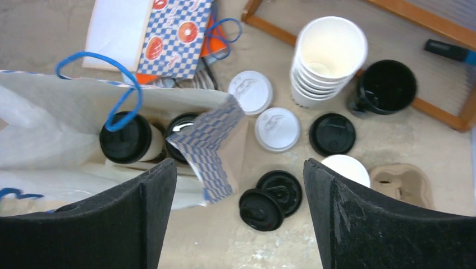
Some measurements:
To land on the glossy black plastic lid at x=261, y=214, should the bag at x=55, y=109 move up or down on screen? down
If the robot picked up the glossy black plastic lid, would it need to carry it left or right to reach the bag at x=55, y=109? left
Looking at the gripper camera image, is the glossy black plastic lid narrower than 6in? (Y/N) Y
